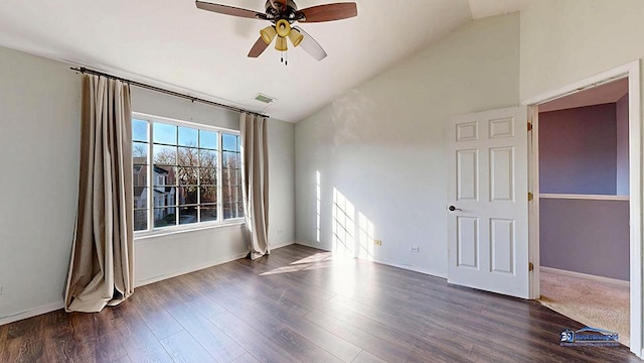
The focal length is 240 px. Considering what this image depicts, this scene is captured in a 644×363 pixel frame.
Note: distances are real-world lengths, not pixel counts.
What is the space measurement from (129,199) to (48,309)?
1.29 metres

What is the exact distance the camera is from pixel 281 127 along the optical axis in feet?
16.1

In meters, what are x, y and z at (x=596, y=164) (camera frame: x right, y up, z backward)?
(4.46, 0.27, -3.87)

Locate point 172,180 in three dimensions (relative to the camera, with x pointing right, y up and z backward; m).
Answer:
(-2.21, 0.01, -3.51)

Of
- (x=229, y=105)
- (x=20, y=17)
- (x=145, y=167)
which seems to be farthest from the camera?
(x=229, y=105)

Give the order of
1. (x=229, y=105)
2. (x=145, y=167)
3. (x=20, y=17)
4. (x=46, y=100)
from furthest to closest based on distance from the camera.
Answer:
(x=229, y=105) > (x=145, y=167) > (x=46, y=100) > (x=20, y=17)

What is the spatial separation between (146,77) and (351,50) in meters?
2.65

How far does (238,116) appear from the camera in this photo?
4184 millimetres

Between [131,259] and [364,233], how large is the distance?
324 cm

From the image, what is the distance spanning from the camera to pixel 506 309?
2461 mm

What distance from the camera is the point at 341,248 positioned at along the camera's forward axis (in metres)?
4.37

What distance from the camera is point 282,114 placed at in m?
4.62

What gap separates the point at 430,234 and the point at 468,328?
4.56 ft

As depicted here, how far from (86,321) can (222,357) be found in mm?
1628

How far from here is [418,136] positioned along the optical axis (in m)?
3.49

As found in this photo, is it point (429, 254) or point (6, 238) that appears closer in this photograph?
point (6, 238)

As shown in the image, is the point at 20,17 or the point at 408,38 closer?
the point at 20,17

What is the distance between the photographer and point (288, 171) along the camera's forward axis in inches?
199

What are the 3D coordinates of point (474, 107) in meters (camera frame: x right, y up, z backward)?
(1.96, 0.95, -3.05)

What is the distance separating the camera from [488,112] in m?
2.88

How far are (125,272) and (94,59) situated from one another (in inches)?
93.7

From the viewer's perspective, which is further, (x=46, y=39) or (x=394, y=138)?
(x=394, y=138)

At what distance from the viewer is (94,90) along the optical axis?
2.63 m
